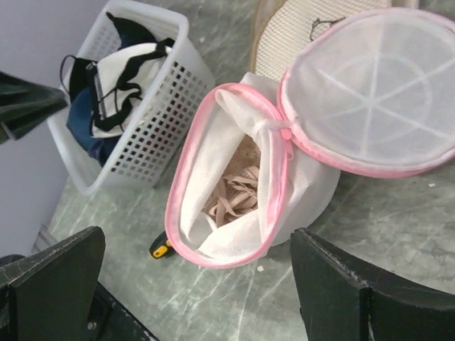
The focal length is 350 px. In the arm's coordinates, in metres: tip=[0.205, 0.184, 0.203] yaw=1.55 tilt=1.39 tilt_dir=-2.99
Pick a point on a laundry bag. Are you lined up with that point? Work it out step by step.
Laundry bag: at (301, 188)
Spot straight below the gripper: (375, 291)
Offset right in the picture ≈ -0.017 m
Offset up in the picture ≈ 0.073 m
Picture right, in the arm's axes = (cos(yaw), sin(yaw)) = (cos(1.55), sin(1.55)) = (0.021, 1.000)
Picture up, in the arm's axes = (-sin(yaw), cos(yaw)) = (-1.000, 0.021)
Move = offset right · picture right + offset up · picture up = -0.017 · (0.021, 1.000) + 0.073 · (-1.000, 0.021) = (-0.073, -0.015) m
Target = tip + move = (0.205, 0.184) + (-0.073, -0.015) = (0.132, 0.169) m
Length of the move = √((-0.073)² + (-0.015)²) = 0.075 m
Lined up (within 0.02 m)? 0.075 ≥ 0.02, so no
